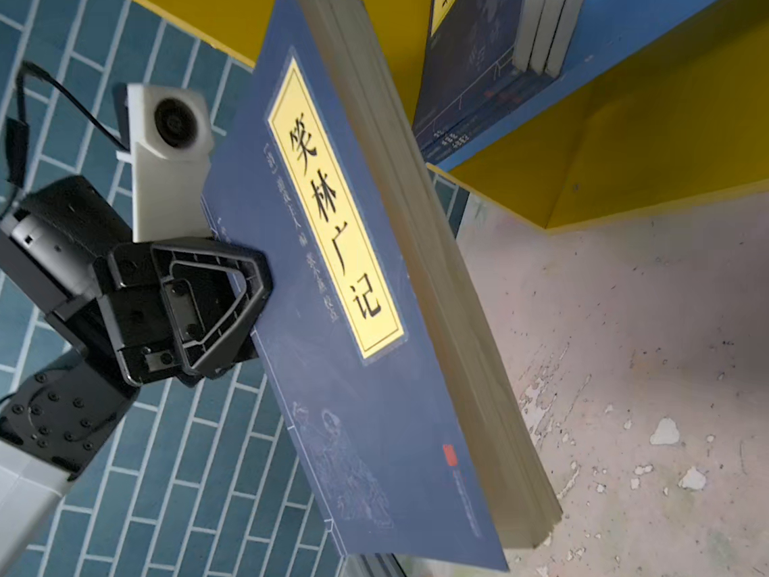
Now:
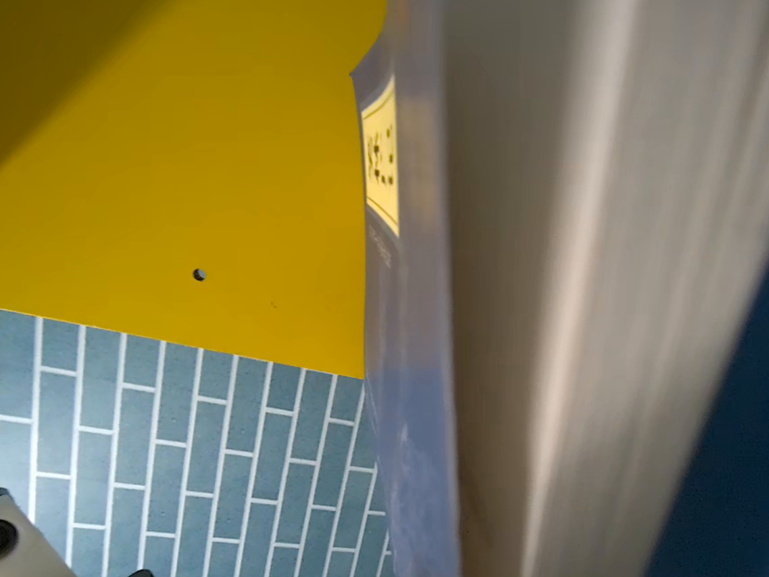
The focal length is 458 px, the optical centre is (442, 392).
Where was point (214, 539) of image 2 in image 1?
[194, 419]
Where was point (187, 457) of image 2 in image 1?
hidden
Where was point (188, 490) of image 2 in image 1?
hidden
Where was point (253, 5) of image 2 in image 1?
out of view
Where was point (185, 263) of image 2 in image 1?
hidden
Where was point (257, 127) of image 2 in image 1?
out of view
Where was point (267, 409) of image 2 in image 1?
hidden
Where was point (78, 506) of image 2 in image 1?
hidden
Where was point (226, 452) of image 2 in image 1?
hidden
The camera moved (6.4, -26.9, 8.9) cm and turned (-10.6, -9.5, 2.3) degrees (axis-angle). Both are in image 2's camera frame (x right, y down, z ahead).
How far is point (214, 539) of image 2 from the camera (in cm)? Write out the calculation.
Same point in image 1: (194, 419)
Lens distortion: small, but non-square pixels can throw off triangulation
Depth by eye ~ 63.1 cm
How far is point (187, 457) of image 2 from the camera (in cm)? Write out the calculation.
Same point in image 1: hidden, so can't triangulate
Depth by eye ~ 59.0 cm
